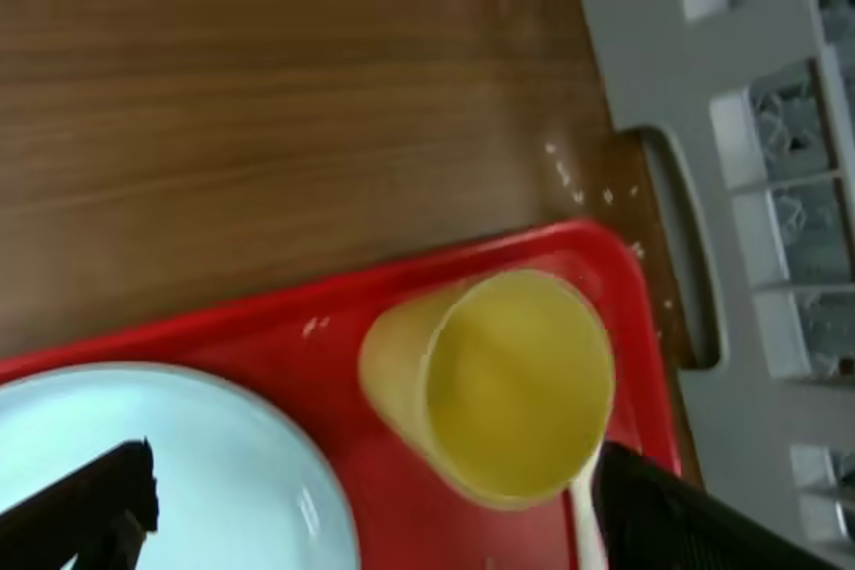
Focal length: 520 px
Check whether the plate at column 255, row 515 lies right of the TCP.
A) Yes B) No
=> B)
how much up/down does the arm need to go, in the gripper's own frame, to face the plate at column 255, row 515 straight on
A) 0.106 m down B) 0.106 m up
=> A)
